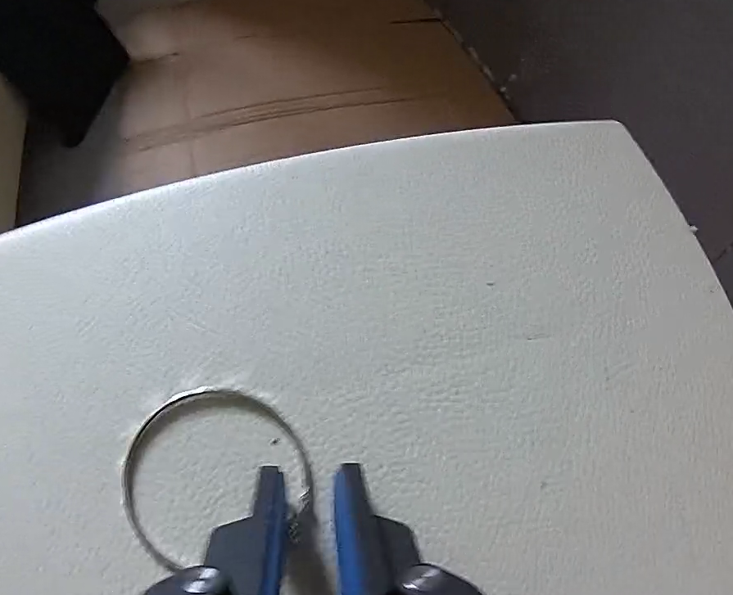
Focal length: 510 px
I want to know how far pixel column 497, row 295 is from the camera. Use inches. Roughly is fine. Approximately 6 in
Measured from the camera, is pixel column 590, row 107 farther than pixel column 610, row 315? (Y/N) Y
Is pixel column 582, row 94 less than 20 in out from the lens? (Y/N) N
